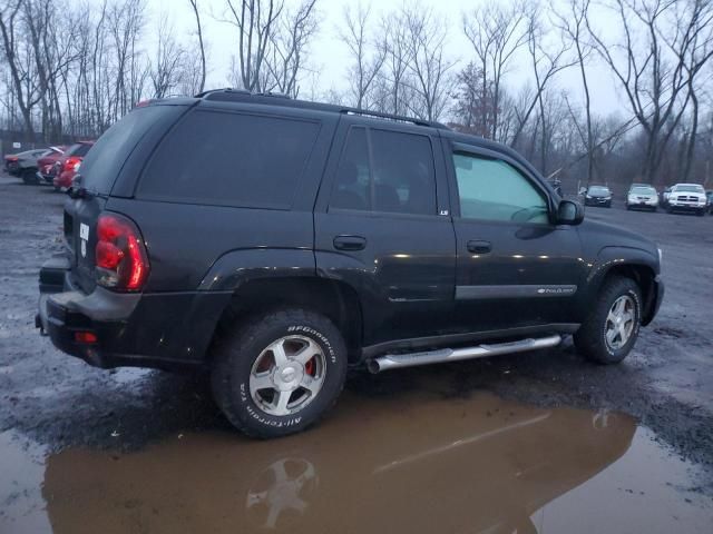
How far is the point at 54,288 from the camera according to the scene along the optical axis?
3779 millimetres

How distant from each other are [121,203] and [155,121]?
1.78ft

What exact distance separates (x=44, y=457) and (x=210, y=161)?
1.82 meters

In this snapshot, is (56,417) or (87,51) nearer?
(56,417)

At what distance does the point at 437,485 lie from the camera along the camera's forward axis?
10.5 ft

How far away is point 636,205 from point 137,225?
118 ft

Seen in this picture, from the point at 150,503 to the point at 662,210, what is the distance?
3944 centimetres

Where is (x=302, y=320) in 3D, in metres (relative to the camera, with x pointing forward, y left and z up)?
(3.53, 0.31, -0.31)

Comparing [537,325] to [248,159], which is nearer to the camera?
[248,159]

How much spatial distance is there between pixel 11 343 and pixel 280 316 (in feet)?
9.35

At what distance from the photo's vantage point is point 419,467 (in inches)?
132

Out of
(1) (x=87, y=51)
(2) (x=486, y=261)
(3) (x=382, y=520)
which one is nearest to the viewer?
(3) (x=382, y=520)

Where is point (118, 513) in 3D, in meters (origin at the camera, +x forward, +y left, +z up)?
(2.80, 1.10, -1.14)

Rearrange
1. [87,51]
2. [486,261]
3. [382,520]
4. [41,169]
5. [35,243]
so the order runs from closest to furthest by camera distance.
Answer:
[382,520] → [486,261] → [35,243] → [41,169] → [87,51]

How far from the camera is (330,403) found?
3760 mm

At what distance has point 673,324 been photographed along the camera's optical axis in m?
6.83

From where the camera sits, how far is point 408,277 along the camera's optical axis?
3840mm

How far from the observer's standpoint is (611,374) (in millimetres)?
5027

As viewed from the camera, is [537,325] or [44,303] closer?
[44,303]

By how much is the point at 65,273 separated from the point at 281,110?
5.48 feet

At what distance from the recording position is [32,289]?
22.6ft

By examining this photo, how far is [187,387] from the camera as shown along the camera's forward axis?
4.29m

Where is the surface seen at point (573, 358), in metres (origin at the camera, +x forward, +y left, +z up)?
(5.42, -1.93, -0.82)
